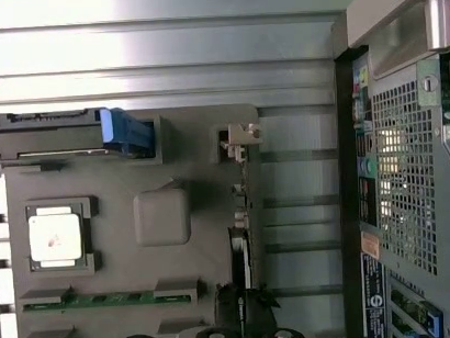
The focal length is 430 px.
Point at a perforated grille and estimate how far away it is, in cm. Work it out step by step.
Location: (403, 124)
Endpoints: (400, 85), (411, 262)
Apparent size = √((411 - 400)² + (262 - 85)²) = 177 px
Real size ≈ 11.2 cm
Depth = focal length × real size / apparent size = 430 × 11.2 / 177 = 27.2 cm
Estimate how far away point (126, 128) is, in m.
0.227
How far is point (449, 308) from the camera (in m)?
0.225
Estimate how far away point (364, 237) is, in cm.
35.2
